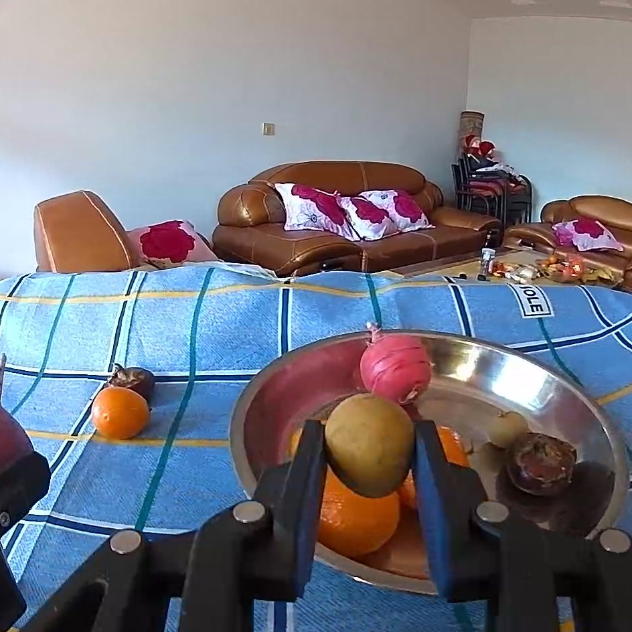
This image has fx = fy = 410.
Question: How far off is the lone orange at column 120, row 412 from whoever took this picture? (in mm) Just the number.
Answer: 232

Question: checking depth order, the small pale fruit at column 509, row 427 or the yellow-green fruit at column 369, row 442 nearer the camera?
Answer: yellow-green fruit

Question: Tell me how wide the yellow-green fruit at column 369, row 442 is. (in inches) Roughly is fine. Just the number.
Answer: 1

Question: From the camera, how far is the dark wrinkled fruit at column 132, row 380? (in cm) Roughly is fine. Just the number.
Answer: 27

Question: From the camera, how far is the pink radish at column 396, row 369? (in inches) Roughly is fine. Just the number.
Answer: 11

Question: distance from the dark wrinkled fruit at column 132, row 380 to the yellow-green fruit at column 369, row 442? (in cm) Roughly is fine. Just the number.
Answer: 24

